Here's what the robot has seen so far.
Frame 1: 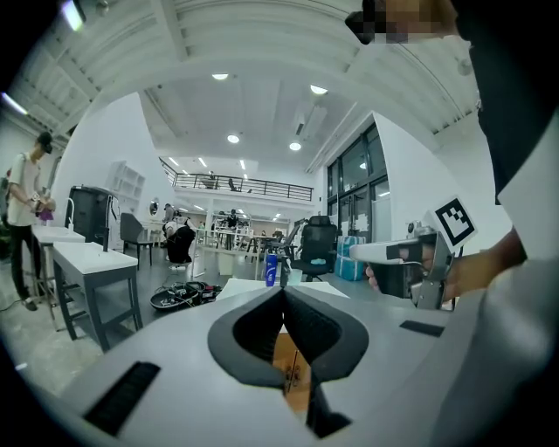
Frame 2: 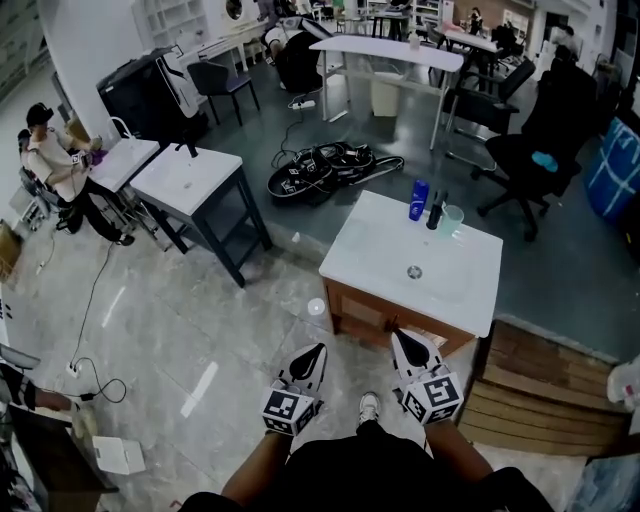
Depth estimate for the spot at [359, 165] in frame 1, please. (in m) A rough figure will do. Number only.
3.9
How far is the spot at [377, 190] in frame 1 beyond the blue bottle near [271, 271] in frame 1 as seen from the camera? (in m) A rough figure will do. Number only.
2.5
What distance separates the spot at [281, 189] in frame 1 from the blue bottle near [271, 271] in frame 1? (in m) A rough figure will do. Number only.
6.2
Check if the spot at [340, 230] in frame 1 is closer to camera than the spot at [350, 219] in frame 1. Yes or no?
no
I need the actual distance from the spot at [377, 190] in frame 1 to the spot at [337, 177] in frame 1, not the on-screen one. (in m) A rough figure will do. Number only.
2.2
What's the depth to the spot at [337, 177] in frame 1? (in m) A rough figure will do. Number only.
5.1
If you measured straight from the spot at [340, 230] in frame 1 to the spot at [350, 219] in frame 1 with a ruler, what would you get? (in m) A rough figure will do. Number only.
0.8
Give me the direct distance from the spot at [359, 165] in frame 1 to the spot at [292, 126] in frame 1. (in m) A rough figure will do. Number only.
3.1
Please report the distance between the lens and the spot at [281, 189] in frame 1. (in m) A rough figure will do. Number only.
6.6
